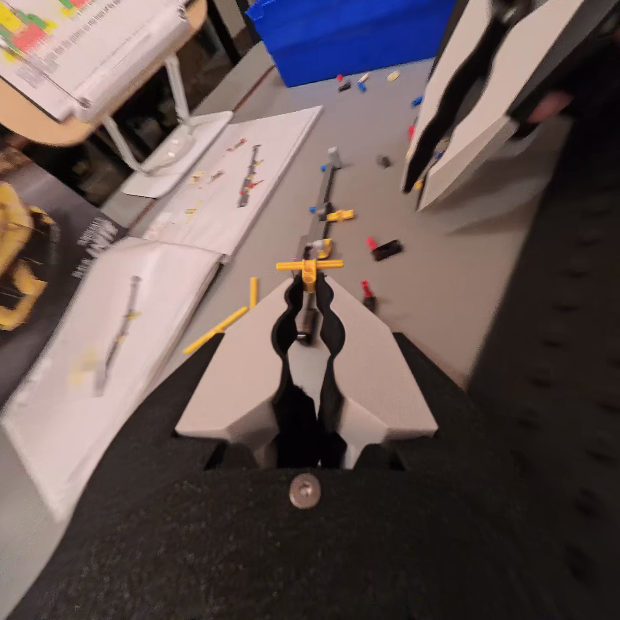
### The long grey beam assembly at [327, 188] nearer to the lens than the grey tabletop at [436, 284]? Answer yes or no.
No.

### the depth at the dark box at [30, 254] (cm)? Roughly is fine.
Estimated at 32cm.

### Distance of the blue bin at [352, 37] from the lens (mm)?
About 339mm.

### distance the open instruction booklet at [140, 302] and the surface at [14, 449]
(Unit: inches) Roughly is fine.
Best guess: 8in.

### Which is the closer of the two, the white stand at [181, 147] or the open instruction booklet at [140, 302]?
It looks like the open instruction booklet is nearer.

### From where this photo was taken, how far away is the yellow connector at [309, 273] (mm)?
About 143mm.

